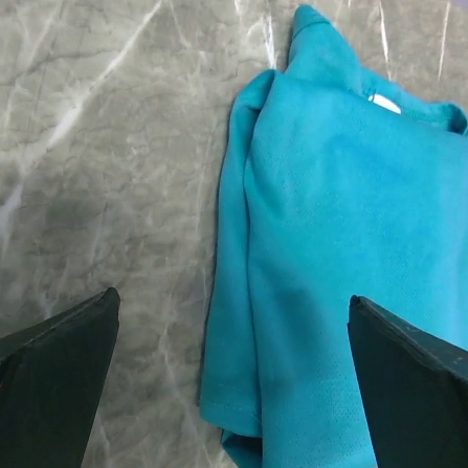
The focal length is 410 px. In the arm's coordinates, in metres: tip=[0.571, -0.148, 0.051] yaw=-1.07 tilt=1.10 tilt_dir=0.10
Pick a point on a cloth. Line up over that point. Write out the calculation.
Cloth: pixel (351, 196)
Where the gripper would land: (190, 299)
Offset right in the picture ≈ 0.071 m
Offset up in the picture ≈ 0.050 m
Picture right, in the arm's axes = (cos(yaw), sin(yaw)) = (cos(-1.07), sin(-1.07)) = (0.480, -0.877)
Picture up, in the arm's axes = (-sin(yaw), cos(yaw)) = (0.877, 0.480)
Move = offset right · picture right + offset up · picture up = 0.071 · (0.480, -0.877) + 0.050 · (0.877, 0.480) = (0.078, -0.038) m
Goal = tip + move = (0.571, -0.148) + (0.078, -0.038) = (0.649, -0.186) m
Length of the move = √(0.078² + (-0.038)²) = 0.087 m
Lined up already (within 0.02 m)? 0.087 ≥ 0.02, so no
